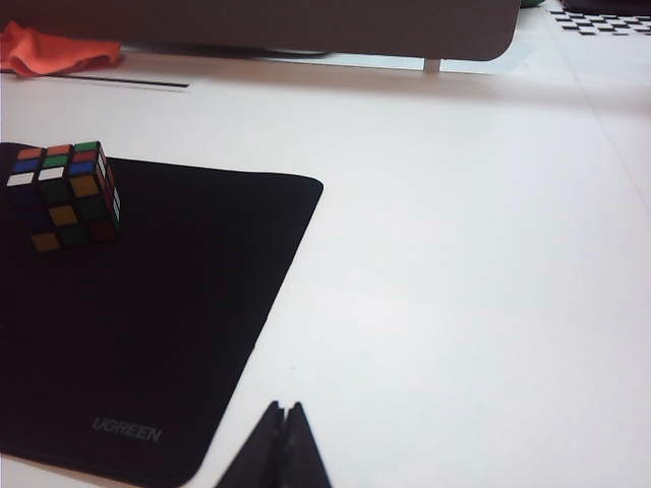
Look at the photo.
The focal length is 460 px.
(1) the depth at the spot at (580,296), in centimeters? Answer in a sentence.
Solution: The camera is separated from the spot at (580,296) by 30.7 centimeters.
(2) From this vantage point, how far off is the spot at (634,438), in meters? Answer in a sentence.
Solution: The depth of the spot at (634,438) is 0.228 meters.
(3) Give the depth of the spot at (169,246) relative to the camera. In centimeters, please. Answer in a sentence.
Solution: The distance from the camera to the spot at (169,246) is 34.6 centimeters.
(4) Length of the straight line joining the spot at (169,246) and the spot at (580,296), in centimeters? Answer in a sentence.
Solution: The straight-line distance between the spot at (169,246) and the spot at (580,296) is 29.0 centimeters.
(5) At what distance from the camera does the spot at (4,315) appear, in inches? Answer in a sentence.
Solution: Seen from the camera, the spot at (4,315) lies at a depth of 11.4 inches.
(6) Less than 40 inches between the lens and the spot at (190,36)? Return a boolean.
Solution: True
